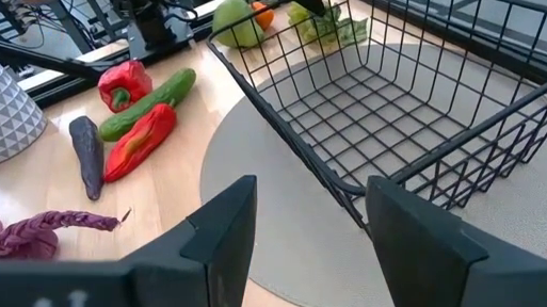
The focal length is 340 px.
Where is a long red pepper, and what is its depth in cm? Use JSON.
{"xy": [153, 128], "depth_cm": 44.3}
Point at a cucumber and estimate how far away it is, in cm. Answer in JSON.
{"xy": [172, 91], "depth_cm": 49.9}
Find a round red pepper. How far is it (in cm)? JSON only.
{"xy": [125, 84], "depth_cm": 50.6}
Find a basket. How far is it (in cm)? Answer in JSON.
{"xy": [425, 107], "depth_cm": 37.7}
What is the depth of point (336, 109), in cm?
41.3
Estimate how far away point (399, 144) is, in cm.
34.5
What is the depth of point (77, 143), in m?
0.459
